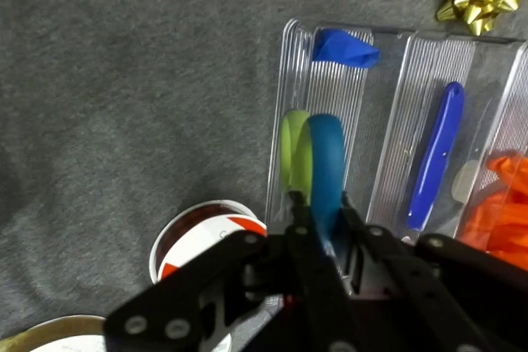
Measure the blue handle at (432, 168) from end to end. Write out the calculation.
Actual size: about 13.6 cm
Edge pixels: (413, 229), (460, 84)
Size in pixels = sqrt((460 - 413)^2 + (229 - 84)^2) = 152 px
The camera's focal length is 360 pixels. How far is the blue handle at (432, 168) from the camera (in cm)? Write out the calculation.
Distance = focal length * actual size / size in pixels = 360 * 13.6 / 152 = 32.2 cm
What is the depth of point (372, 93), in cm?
31.0
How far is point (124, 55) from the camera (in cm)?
21.5
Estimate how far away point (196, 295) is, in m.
0.093
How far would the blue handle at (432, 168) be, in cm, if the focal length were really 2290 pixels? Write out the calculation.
Distance = focal length * actual size / size in pixels = 2290 * 13.6 / 152 = 204.9 cm
